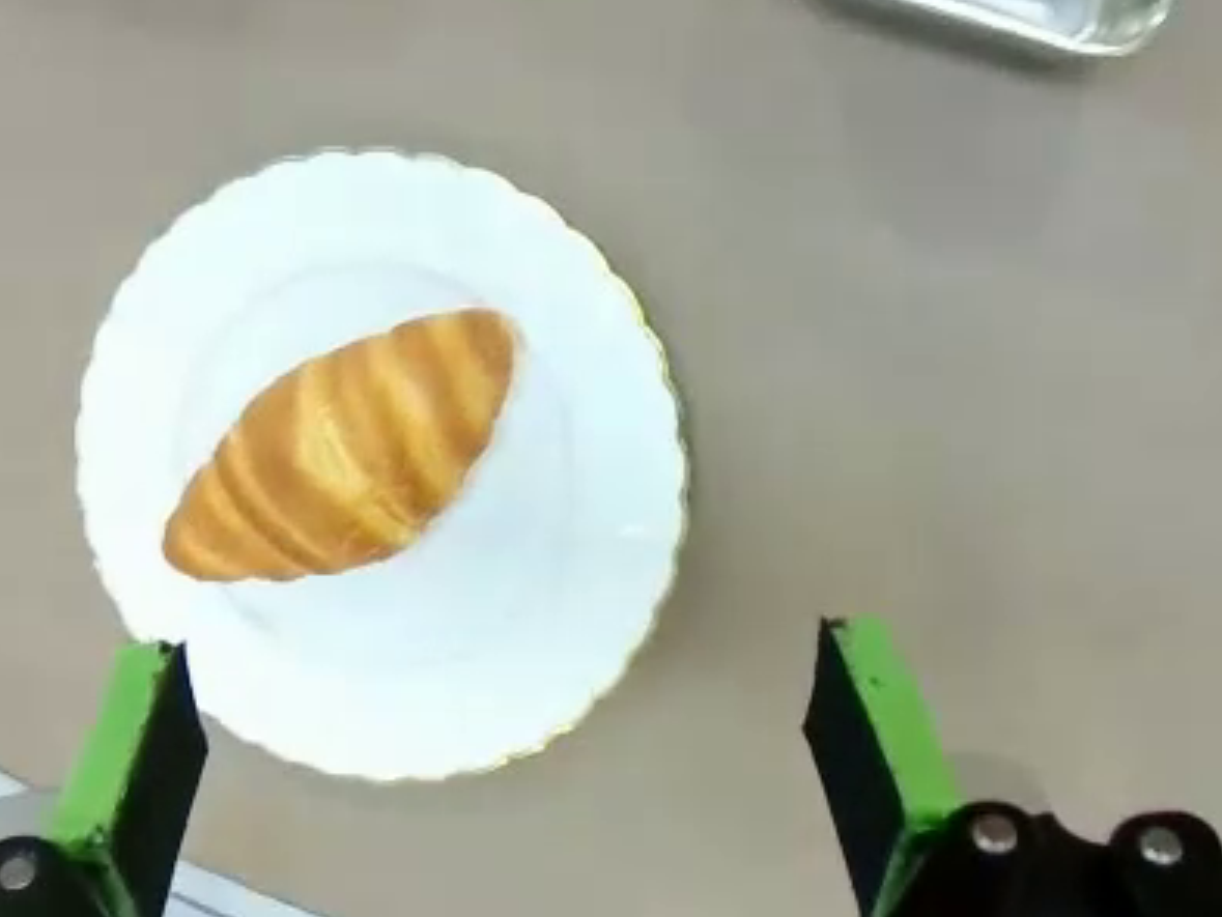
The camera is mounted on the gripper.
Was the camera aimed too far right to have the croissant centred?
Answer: Yes
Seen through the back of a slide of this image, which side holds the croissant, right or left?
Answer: Right
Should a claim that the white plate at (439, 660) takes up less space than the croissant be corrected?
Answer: Yes
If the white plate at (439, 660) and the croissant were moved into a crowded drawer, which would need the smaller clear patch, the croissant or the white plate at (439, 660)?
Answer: The croissant
